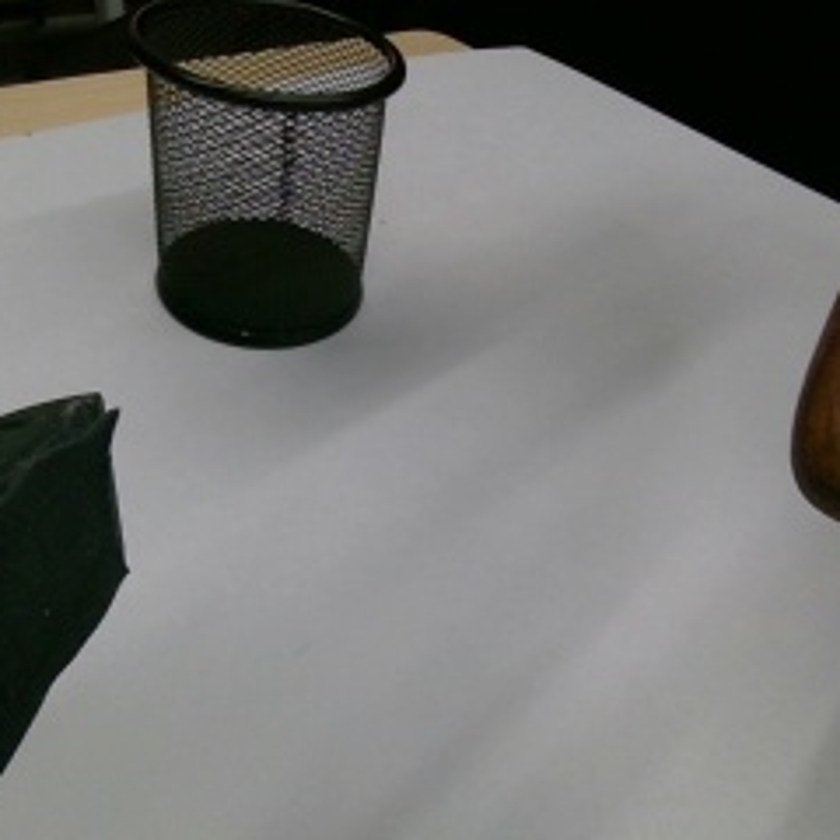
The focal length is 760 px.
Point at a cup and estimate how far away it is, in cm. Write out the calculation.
Location: (243, 253)
Edge pixels: (155, 173), (376, 173)
Size in pixels = 376 - 155 = 221 px
Real size ≈ 7.5 cm
Distance = focal length * real size / size in pixels = 760 * 7.5 / 221 = 25.8 cm
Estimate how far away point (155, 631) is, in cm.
20.1
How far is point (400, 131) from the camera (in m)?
0.449
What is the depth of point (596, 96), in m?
0.555
